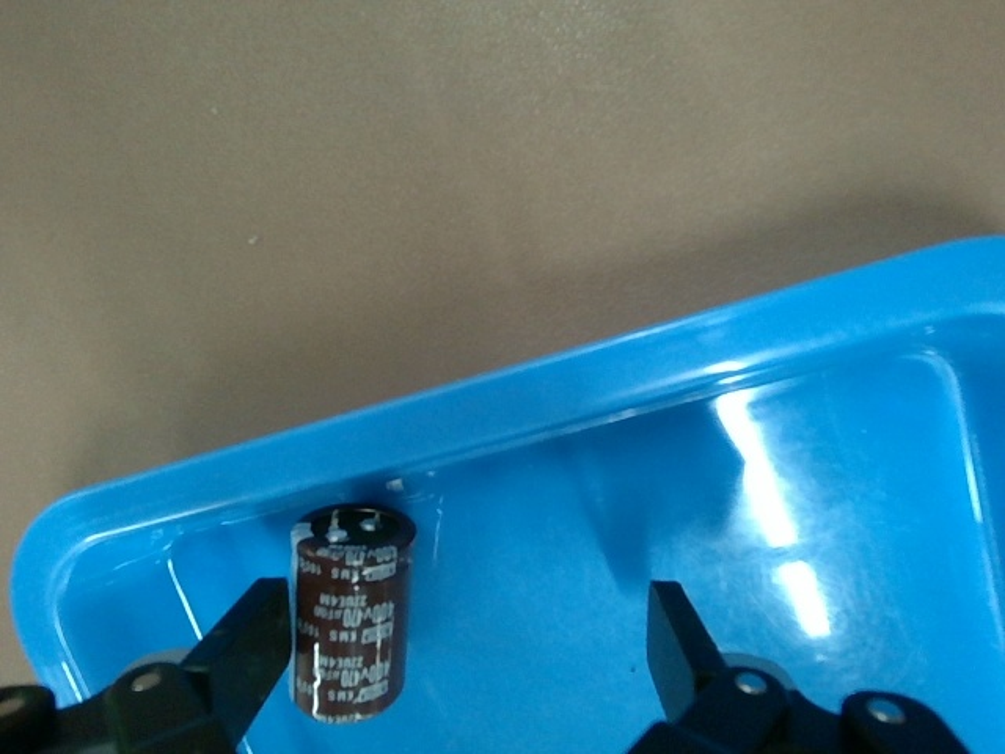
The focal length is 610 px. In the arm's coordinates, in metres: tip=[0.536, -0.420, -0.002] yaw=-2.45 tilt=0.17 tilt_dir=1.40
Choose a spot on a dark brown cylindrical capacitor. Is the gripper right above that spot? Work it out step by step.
Dark brown cylindrical capacitor: pixel (350, 549)
Where the gripper would land: (470, 611)
Error right in the image ≈ -0.021 m
Error up in the image ≈ 0.031 m
Image right, in the arm's axes = (cos(yaw), sin(yaw)) = (cos(-2.45), sin(-2.45)) = (-0.770, -0.638)
Image up, in the arm's axes = (-sin(yaw), cos(yaw)) = (0.638, -0.770)
Move = error right × image right + error up × image up = -0.021 × (-0.770, -0.638) + 0.031 × (0.638, -0.770) = (0.036, -0.010) m
Goal = tip + move = (0.536, -0.420) + (0.036, -0.010) = (0.572, -0.430) m
Distance to move = √(0.036² + (-0.010)²) = 0.037 m
Lined up (within 0.02 m)? 0.037 ≥ 0.02, so no
